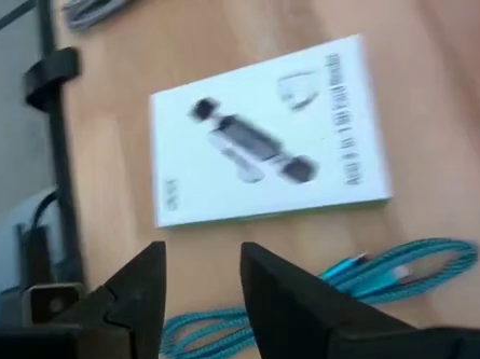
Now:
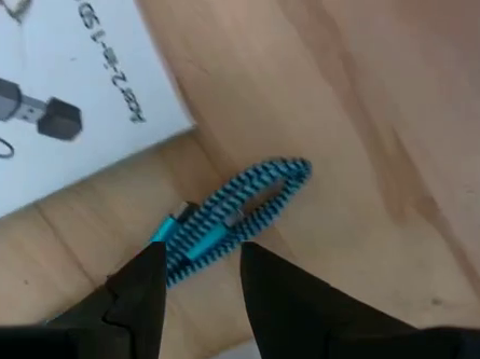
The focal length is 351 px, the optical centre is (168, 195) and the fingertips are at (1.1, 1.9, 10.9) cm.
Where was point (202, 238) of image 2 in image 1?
[363, 283]
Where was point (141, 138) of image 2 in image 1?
[347, 196]
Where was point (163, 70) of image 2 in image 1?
[380, 159]
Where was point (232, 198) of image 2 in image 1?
[399, 259]
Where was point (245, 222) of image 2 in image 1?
[412, 283]
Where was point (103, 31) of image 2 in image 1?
[350, 128]
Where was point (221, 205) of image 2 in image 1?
[389, 262]
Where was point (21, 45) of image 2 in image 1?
[291, 123]
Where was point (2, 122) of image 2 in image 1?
[259, 161]
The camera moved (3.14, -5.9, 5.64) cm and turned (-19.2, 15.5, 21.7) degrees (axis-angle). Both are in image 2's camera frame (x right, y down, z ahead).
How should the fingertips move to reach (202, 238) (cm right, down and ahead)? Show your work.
In image 1: (363, 283)
Lens distortion: small
Without the rotation = (363, 283) rotated by (19.2, -15.5, -21.7) degrees = (250, 109)
Parallax in y = 109 − 238 = -129 px
Pixels from centre = 109 − 195 = -86 px
Depth = (focal length × move down − pixels from centre × move ahead) / parallax = (351 × (-5.9) − (-86) × 5.64) / (-129) = (-2070.9 − (-485.04)) / (-129) = -1585.86 / (-129) = 12.3 cm
Right of the camera = (x − centre x) × depth / focal length = (202 − 168) × 12.3 / 351 = 1.2 cm
Down from the camera = (y − centre y) × depth / focal length = (238 − 195) × 12.3 / 351 = 1.5 cm
Offset = (right, down, depth) − fingertips = (1.2, 1.5, 12.3) − (1.1, 1.9, 10.9) = (0.1, -0.4, 1.4) cm
Would closing now pinch that exact spot? maybe
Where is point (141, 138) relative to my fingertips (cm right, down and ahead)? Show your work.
In image 1: (347, 196)
Lens distortion: small
Without the rotation = (347, 196) rotated by (19.2, -15.5, -21.7) degrees = (216, 32)
Parallax in y = 32 − 138 = -106 px
Pixels from centre = 32 − 195 = -163 px
Depth = (focal length × move down − pixels from centre × move ahead) / parallax = (351 × (-5.9) − (-163) × 5.64) / (-106) = (-2070.9 − (-919.32)) / (-106) = -1151.58 / (-106) = 10.9 cm
Right of the camera = (x − centre x) × depth / focal length = (141 − 168) × 10.9 / 351 = -0.8 cm
Down from the camera = (y − centre y) × depth / focal length = (138 − 195) × 10.9 / 351 = -1.8 cm
Offset = (right, down, depth) − fingertips = (-0.8, -1.8, 10.9) − (1.1, 1.9, 10.9) = (-1.9, -3.7, 0.0) cm
Would closing now pinch that exact spot? no
